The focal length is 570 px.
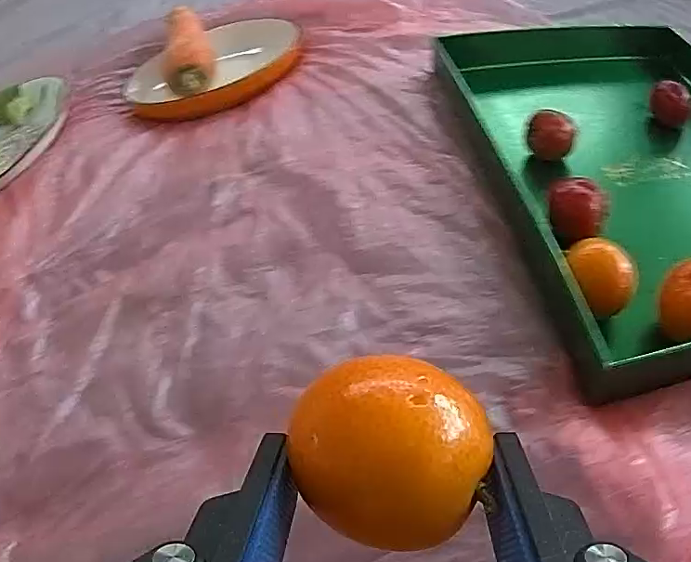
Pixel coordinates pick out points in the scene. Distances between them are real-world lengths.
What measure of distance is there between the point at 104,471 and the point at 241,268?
0.132 metres

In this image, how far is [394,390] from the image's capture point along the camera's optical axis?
10.4 cm

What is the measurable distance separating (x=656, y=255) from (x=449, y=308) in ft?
0.396

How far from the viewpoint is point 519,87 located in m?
0.398

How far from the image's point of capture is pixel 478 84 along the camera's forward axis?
1.333 ft

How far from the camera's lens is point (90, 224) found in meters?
0.367

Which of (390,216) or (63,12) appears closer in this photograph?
(390,216)

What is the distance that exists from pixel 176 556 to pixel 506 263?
238mm

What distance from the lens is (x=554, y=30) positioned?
0.403m

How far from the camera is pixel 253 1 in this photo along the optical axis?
1.808 ft

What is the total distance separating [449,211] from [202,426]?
17.3 cm

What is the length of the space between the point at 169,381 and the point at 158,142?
23.4cm

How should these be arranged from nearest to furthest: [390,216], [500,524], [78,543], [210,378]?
[500,524]
[78,543]
[210,378]
[390,216]

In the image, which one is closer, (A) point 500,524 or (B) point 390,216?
(A) point 500,524

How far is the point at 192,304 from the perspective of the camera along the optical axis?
0.995 ft

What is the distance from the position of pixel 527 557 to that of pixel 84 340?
11.10 inches

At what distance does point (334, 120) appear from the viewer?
38.7 cm

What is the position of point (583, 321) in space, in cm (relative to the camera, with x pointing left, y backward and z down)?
(-10.0, -22.4, 1.7)

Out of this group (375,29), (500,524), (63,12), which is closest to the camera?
(500,524)

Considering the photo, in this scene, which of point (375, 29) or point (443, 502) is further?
point (375, 29)

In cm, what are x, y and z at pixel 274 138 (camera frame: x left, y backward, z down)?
(5.0, -38.8, -9.9)

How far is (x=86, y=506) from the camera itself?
0.227 m

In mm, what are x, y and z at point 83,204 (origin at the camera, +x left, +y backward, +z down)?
(192, -384, -56)
